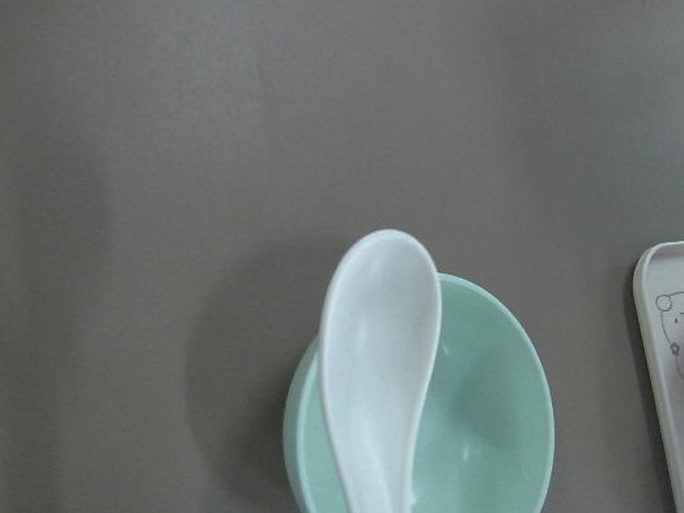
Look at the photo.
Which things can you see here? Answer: A spoon, a bowl, and part of a tray-like item
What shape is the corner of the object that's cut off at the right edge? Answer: Rounded
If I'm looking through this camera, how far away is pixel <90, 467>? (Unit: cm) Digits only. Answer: 24.1
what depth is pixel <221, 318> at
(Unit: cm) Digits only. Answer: 27.7
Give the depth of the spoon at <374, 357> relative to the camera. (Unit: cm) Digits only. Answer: 17.3
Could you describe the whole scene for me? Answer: A white spoon lies across a pale mint-green bowl near the bottom of the view, on a plain grey-brown surface. At the right edge, part of a white, tray-like item with a small cartoon line drawing is visible. The rest of the surface is empty, with soft shadows across it.
